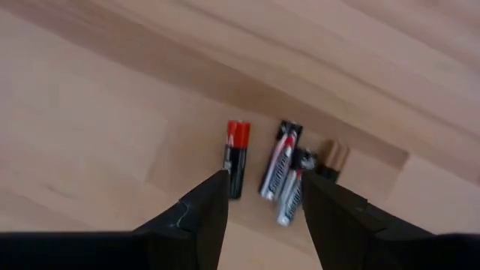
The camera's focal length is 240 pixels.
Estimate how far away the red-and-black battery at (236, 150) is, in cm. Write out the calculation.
Physical span ≈ 4.9 cm
Endpoints: (231, 199), (239, 121)
Apparent span = sqrt((239 - 231)^2 + (199 - 121)^2) = 78 px
Distance = focal length * physical span / apparent span = 240 * 4.9 / 78 = 15.1 cm
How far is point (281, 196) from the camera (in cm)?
15.6
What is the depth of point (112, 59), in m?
0.152
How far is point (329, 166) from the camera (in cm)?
15.3
